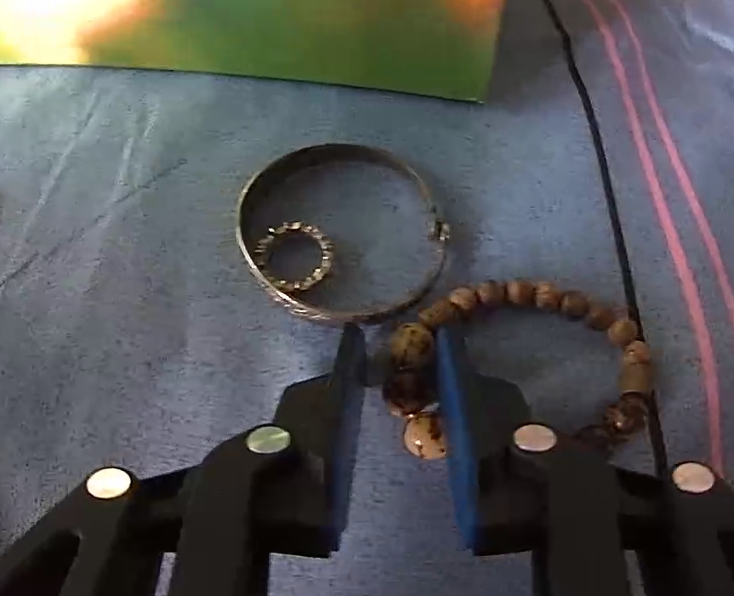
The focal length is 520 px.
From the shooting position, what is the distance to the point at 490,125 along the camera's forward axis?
0.565 feet

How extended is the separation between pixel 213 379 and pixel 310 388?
0.146ft

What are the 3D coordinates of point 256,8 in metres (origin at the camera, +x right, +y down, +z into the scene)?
(-0.038, -0.094, 0.152)

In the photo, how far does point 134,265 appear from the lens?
147mm

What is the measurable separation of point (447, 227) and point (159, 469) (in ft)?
0.343

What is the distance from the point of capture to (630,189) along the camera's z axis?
15.9 centimetres

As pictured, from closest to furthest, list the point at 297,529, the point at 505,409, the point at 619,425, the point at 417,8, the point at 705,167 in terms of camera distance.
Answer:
the point at 297,529 < the point at 505,409 < the point at 619,425 < the point at 417,8 < the point at 705,167

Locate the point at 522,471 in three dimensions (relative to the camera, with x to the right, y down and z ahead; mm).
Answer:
(24, 28, 77)

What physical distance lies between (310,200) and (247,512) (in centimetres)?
10.9

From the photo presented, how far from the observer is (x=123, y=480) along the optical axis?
0.235 ft

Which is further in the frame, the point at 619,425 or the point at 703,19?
the point at 703,19

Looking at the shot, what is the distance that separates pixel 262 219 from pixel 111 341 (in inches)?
2.29

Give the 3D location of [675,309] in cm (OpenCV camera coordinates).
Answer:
(9.2, 0.7, 13.8)

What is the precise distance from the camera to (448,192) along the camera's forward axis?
15.9 cm

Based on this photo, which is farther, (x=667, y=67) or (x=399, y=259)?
(x=667, y=67)

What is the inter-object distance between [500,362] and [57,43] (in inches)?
8.33

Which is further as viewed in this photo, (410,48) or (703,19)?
(703,19)

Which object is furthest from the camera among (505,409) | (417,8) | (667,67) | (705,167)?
(667,67)

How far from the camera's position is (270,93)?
0.180m

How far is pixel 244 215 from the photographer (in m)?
0.150

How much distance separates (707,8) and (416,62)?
0.200m

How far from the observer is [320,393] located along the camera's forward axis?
97mm

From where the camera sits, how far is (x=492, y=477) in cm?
7.7
